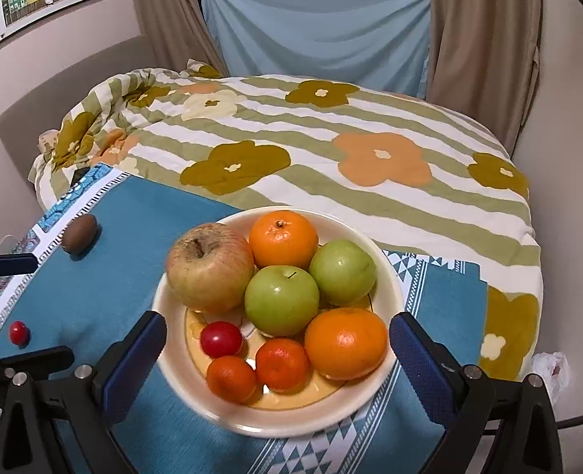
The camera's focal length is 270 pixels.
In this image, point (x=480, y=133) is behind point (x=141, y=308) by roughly 55.6 cm.
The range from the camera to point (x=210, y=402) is 15.1 cm.
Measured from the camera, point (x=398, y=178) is 62.3 cm away.
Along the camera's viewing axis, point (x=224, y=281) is 17.9 cm out.
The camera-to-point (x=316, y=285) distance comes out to 18.9 cm.
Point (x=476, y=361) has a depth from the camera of 16.8 cm.
